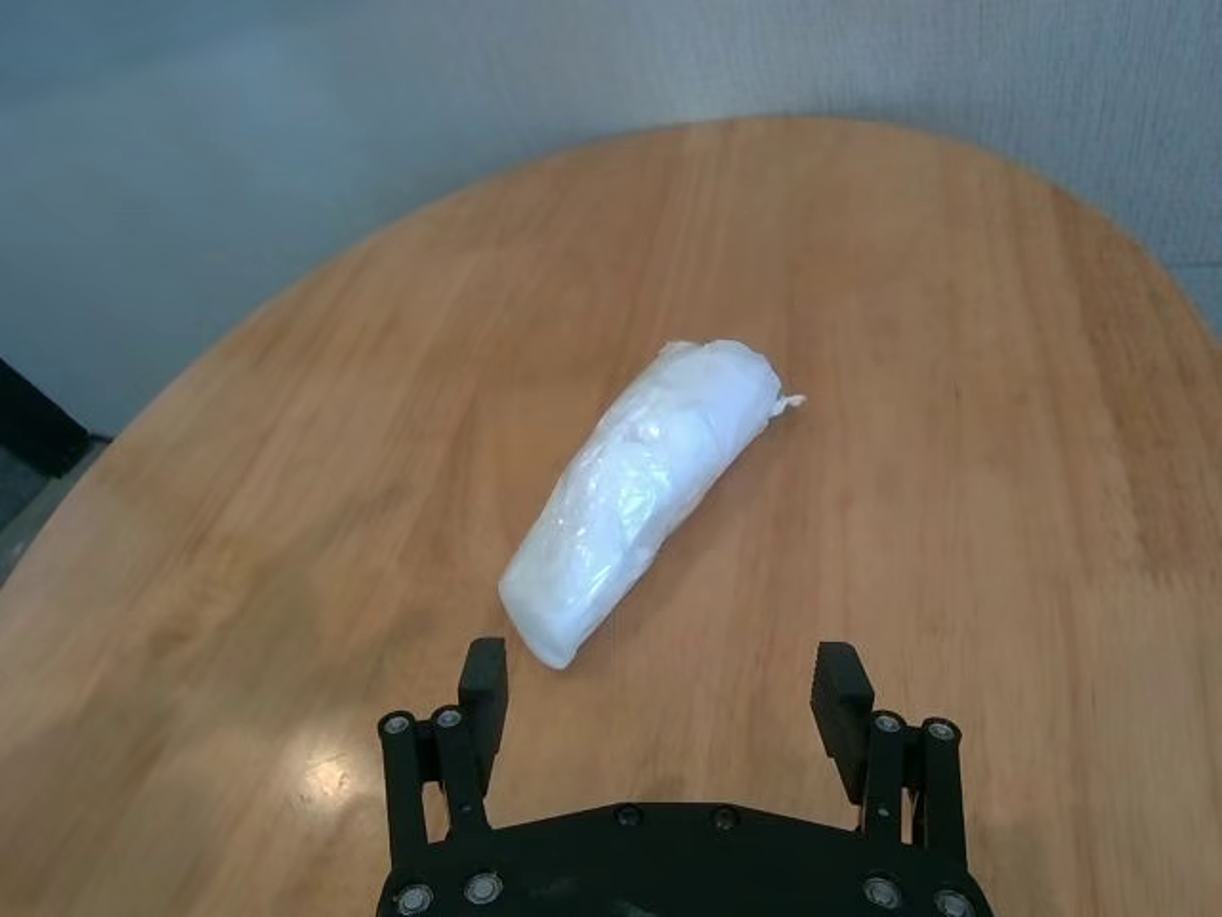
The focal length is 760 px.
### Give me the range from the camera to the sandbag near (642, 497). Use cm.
25.8 cm.

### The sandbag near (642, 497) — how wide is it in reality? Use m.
0.044 m.

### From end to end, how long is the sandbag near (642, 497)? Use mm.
134 mm.

